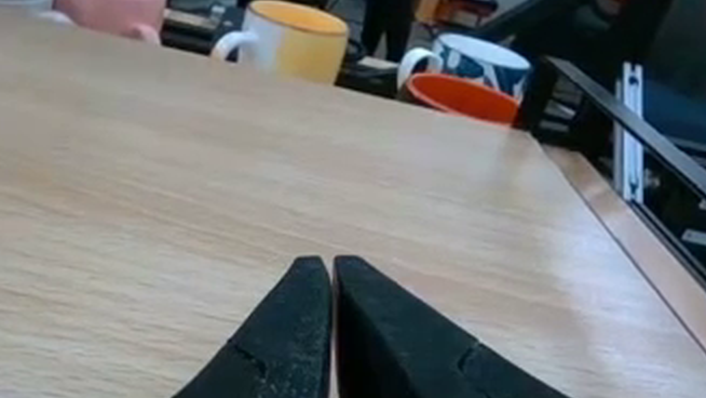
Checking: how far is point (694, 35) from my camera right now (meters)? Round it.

3.16 m.

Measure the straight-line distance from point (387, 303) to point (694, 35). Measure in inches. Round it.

136 in.

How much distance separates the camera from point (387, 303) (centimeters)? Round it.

9 cm.

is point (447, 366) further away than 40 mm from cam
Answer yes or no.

Yes.

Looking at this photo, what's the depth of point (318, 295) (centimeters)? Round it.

9 cm.

